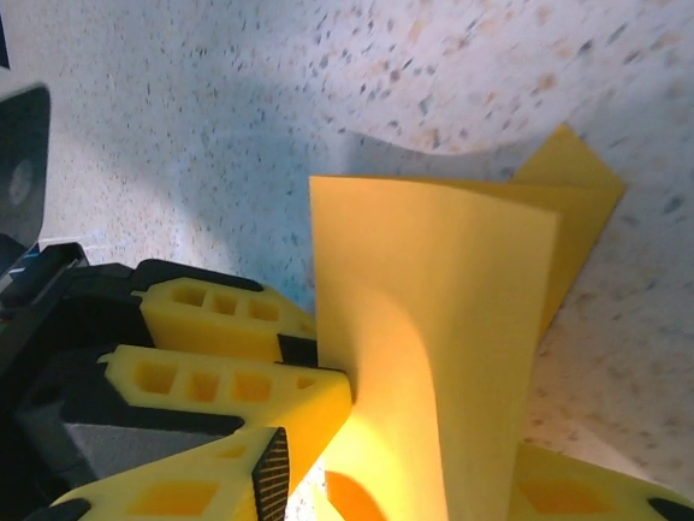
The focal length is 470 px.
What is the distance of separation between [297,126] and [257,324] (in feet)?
0.212

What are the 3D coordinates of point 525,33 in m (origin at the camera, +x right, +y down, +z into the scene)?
(0.036, -0.045, 0.094)

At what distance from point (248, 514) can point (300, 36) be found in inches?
5.19

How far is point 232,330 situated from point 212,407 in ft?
0.105

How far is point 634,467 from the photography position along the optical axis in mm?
90

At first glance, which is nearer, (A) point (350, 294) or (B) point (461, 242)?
(B) point (461, 242)

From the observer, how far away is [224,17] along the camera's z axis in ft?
0.580

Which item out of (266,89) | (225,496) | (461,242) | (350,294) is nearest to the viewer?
(225,496)

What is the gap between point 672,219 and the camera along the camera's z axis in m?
0.079

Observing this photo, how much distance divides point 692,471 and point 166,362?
0.115 meters

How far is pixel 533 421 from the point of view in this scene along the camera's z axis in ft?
0.348

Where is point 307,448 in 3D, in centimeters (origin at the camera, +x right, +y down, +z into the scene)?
(-1.0, 4.9, 12.3)

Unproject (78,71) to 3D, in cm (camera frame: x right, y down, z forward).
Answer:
(-18.4, -13.0, 32.9)

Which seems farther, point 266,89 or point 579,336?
point 266,89

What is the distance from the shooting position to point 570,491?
6.6cm

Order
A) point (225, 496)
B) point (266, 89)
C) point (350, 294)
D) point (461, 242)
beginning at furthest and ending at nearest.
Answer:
point (266, 89) > point (350, 294) > point (461, 242) > point (225, 496)

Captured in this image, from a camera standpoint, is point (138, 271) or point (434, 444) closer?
point (434, 444)

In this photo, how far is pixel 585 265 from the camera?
0.092m

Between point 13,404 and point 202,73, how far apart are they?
0.142 metres

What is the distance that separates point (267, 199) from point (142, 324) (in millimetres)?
64

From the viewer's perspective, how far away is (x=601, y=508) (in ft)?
0.196

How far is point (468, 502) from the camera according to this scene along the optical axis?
0.072 meters

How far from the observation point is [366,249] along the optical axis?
0.398 ft
